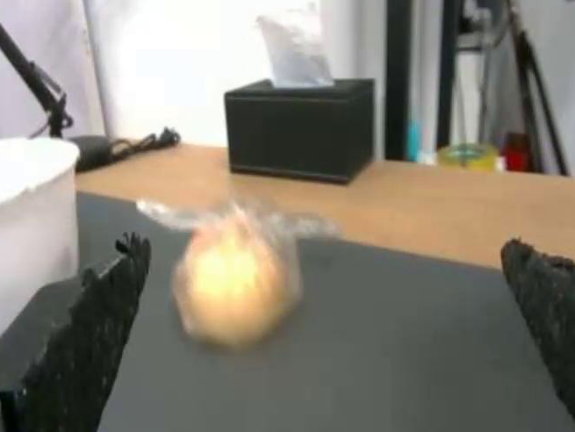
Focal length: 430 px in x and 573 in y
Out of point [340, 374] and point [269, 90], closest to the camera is point [340, 374].
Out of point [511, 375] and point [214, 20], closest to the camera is point [511, 375].
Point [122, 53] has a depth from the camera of 91.9 cm.
